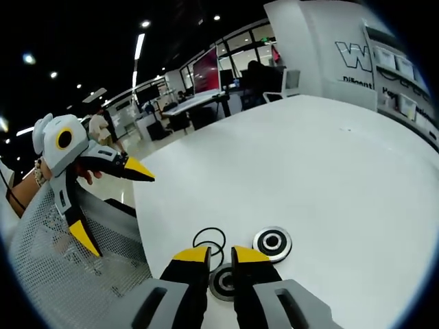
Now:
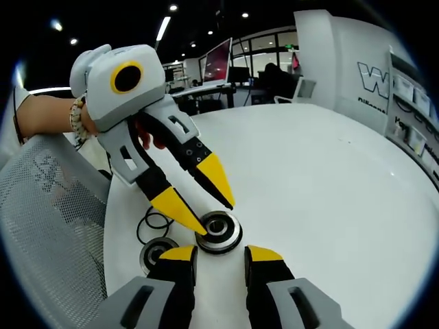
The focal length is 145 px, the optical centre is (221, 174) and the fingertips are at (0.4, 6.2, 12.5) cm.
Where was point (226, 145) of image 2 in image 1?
[231, 155]
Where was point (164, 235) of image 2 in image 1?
[222, 260]
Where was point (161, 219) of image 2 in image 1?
[212, 245]
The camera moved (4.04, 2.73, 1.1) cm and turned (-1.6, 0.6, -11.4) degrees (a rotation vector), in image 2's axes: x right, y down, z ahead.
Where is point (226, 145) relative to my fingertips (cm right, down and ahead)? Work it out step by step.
Same point in image 1: (231, 155)
Lens distortion: small
Without the rotation = (231, 155) rotated by (1.6, -0.6, 11.4) degrees = (233, 153)
Shift in y = 153 - 145 = 8 px, too small to triangulate
Estimated depth ≈ 30.0 cm
Right of the camera = (x - centre x) × depth / focal length = (226 - 221) × 30.0 / 145 = 1.0 cm
Down from the camera = (y - centre y) × depth / focal length = (145 - 174) × 30.0 / 145 = -6.0 cm
From the fingertips = (right, down, depth) - fingertips = (1.0, -6.0, 30.0) - (0.4, 6.2, 12.5) = (0.6, -12.2, 17.5) cm
Between the fingers? no
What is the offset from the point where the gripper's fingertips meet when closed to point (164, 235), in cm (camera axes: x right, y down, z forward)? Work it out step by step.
Same point in image 1: (222, 260)
Lens distortion: too large to triangulate
Estimated depth ≈ 13.8 cm
Right of the camera ≈ -6.0 cm
Down from the camera ≈ 6.6 cm
From the fingertips = (right, down, depth) - fingertips = (-6.0, 6.6, 13.8) - (0.4, 6.2, 12.5) = (-6.4, 0.4, 1.3) cm
Between the fingers? no
